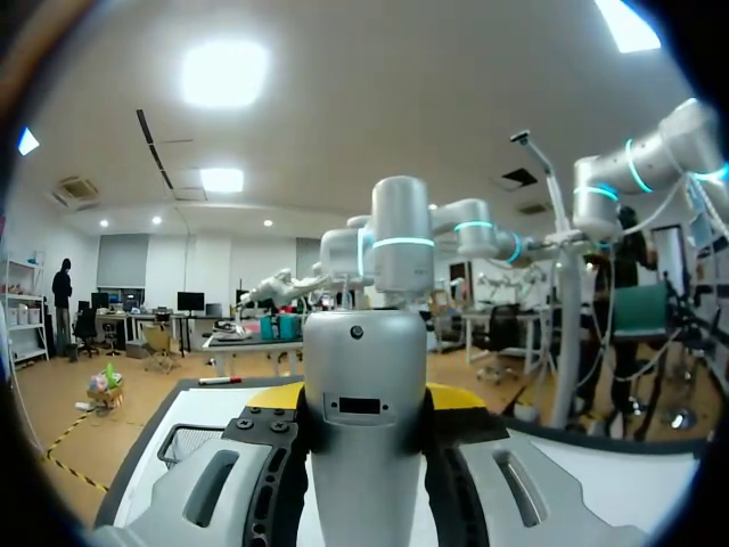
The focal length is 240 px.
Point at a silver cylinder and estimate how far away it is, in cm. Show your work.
Pixel: (403, 245)
Edges: (375, 234), (431, 234)
Size in pixels = 431 - 375 = 56 px
Real size ≈ 8.7 cm
Distance = focal length × real size / size in pixels = 240 × 8.7 / 56 = 37.3 cm
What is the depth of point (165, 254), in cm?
358.4
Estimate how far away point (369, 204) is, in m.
3.910
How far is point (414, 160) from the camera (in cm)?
256.9
